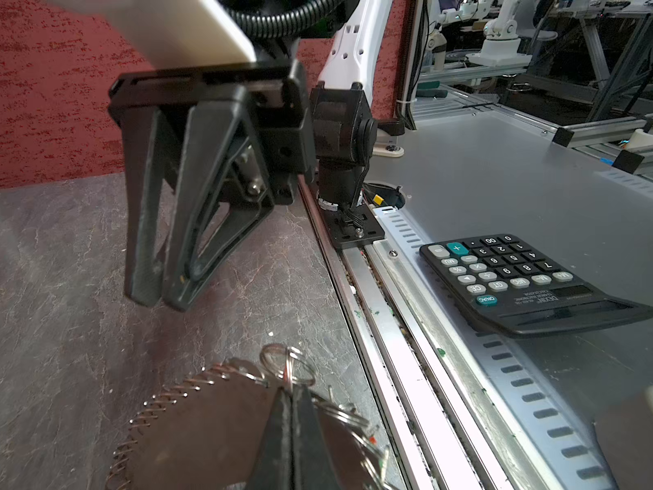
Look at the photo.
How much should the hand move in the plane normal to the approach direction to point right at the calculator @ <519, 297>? The alignment correction needed for the calculator @ <519, 297> in the gripper's own frame is 20.7 centimetres to the right and 6.4 centimetres down.
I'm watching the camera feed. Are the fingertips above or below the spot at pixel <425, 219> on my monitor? The fingertips appear below the spot at pixel <425, 219> in the 2D image.
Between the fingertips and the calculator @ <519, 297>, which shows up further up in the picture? The calculator @ <519, 297> is further up in the picture.
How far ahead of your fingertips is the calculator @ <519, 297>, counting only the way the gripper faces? Approximately 13.7 centimetres.
